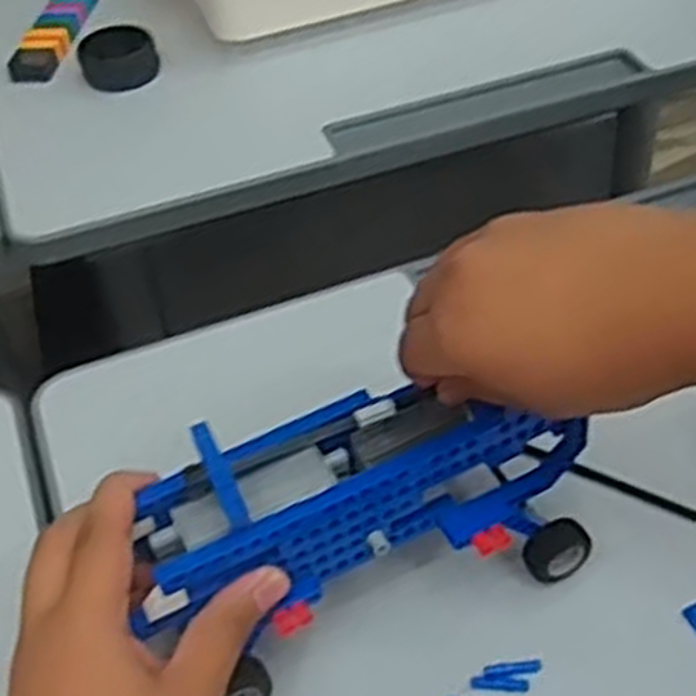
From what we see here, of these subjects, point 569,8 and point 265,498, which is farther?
point 569,8

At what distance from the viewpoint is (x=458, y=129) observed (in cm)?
77.5

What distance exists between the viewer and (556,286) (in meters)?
0.357

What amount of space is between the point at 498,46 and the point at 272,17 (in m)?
0.209

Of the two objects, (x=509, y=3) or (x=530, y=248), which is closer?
(x=530, y=248)

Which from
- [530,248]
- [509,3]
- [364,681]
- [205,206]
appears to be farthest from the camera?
[509,3]

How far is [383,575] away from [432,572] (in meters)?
0.023

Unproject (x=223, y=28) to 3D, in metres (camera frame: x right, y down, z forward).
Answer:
(-0.098, -0.252, 0.843)

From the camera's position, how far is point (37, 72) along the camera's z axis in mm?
840

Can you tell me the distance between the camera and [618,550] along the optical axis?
49.9 centimetres

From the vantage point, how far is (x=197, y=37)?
0.852 meters

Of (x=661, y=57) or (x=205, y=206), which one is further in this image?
(x=661, y=57)

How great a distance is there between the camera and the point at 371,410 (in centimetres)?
44.4

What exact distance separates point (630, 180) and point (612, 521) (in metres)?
0.656

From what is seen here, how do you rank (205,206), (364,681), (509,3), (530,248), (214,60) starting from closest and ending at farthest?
(530,248), (364,681), (205,206), (214,60), (509,3)

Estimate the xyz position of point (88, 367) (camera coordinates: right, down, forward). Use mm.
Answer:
(-146, 11, 606)

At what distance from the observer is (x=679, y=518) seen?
0.508 m

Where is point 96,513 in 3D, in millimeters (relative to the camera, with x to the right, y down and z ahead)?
(-97, 64, 418)

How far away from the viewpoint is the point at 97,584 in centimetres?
39.4

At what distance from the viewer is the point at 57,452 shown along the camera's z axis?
56.5 cm

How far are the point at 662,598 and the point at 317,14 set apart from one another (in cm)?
55.9

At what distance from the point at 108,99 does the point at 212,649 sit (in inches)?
21.65

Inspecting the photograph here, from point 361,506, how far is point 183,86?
20.09 inches
